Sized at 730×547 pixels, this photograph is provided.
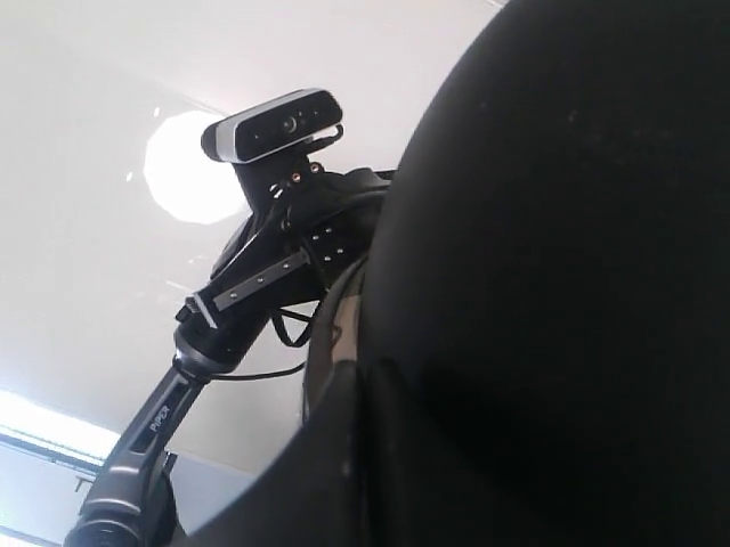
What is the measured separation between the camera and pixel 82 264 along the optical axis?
2.212 ft

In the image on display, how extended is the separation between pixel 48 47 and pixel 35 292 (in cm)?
28.2

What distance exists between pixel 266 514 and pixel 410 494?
0.017 m

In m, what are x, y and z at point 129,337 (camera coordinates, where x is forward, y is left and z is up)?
(0.696, 0.288, -0.111)

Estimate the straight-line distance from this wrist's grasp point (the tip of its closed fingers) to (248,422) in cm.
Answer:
66.8

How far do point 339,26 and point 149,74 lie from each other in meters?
0.239

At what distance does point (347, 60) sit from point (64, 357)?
505mm

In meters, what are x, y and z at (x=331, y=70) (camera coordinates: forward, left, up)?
(0.720, 0.041, 0.227)

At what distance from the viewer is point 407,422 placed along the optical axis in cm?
8.9

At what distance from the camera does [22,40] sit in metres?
0.633

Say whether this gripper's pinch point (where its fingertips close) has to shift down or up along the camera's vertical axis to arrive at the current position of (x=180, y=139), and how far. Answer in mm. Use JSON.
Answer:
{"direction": "up", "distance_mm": 162}

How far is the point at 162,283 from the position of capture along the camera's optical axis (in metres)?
0.696

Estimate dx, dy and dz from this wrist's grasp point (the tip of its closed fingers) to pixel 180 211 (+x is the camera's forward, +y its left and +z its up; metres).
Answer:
(0.569, 0.222, 0.076)

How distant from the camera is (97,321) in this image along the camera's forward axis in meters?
0.686

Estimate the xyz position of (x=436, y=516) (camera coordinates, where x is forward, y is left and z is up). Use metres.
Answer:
(0.064, -0.008, -0.030)

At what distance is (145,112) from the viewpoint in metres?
0.668

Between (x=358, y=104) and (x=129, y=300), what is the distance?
379 millimetres

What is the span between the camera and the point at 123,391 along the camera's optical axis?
2.305ft

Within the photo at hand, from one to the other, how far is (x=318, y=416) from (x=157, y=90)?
660 millimetres

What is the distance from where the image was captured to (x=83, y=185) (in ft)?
2.179

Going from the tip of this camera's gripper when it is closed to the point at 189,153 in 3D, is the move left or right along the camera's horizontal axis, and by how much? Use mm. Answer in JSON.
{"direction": "left", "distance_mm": 210}

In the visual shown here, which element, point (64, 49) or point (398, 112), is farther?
point (398, 112)

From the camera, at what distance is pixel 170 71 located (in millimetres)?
671
